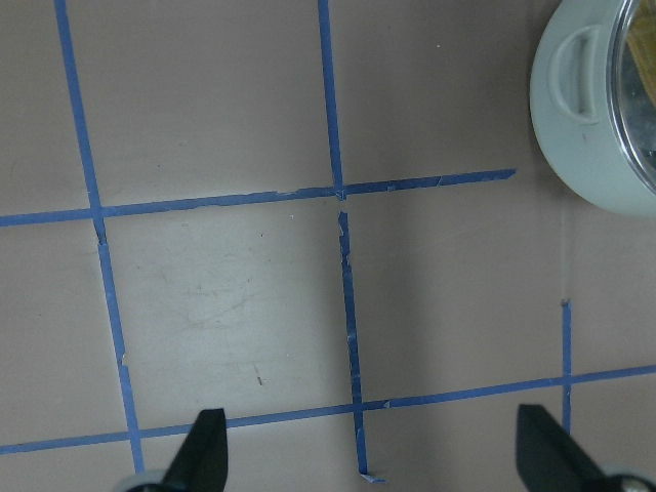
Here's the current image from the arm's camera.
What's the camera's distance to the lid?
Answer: around 17.7 in
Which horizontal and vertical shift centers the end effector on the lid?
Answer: 11.0 in right, then 6.3 in up
